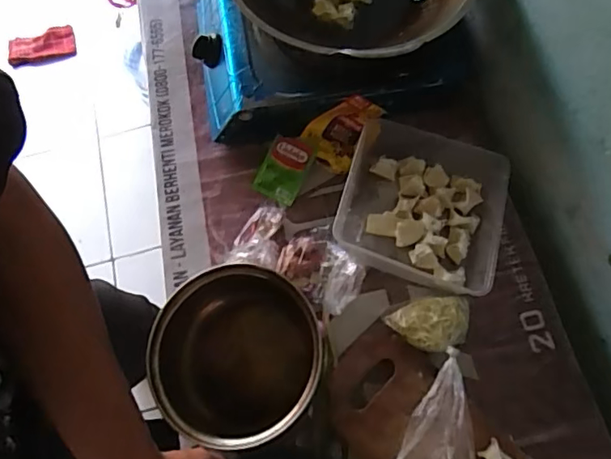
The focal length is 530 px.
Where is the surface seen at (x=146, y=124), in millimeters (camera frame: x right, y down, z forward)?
(-481, -321, 1552)

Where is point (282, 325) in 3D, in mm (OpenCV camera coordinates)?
(-30, 121, 699)

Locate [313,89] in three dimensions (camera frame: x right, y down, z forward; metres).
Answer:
(0.011, -0.193, 0.702)

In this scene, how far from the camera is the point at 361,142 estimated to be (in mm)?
730

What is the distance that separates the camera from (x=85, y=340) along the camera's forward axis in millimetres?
437

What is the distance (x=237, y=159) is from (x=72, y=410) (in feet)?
1.378

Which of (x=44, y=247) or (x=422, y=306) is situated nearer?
(x=44, y=247)

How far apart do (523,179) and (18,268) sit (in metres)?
0.652

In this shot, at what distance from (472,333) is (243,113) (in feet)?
1.335

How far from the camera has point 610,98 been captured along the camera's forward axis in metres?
0.529

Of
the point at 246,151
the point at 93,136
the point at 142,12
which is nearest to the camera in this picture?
the point at 246,151

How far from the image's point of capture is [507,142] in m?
0.745

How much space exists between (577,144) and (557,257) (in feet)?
0.638

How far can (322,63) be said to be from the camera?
0.724 metres

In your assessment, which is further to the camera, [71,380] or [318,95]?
[318,95]

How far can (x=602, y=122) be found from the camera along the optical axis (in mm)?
552

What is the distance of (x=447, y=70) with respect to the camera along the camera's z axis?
703mm

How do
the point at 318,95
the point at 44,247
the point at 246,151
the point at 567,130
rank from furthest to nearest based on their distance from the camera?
the point at 246,151 → the point at 318,95 → the point at 567,130 → the point at 44,247

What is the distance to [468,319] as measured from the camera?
65.9 centimetres

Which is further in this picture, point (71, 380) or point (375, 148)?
point (375, 148)

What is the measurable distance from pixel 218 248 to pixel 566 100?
0.472 meters

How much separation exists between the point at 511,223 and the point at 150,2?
698 millimetres

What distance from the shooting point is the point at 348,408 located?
0.633m
